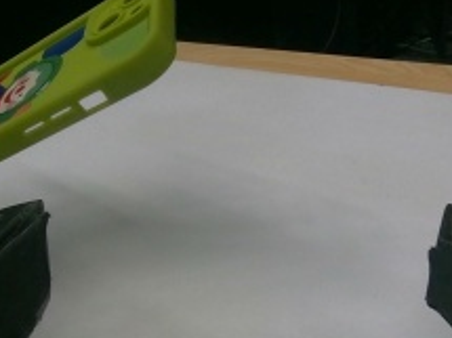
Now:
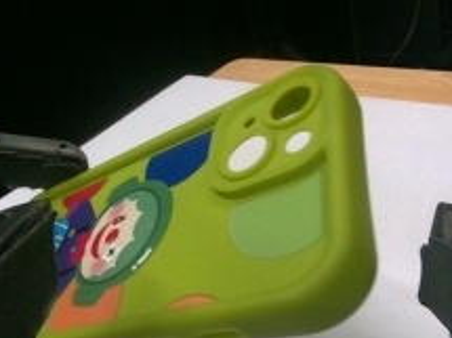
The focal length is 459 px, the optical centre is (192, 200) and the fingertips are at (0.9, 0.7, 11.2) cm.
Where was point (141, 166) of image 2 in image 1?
[39, 55]
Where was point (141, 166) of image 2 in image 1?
[39, 55]
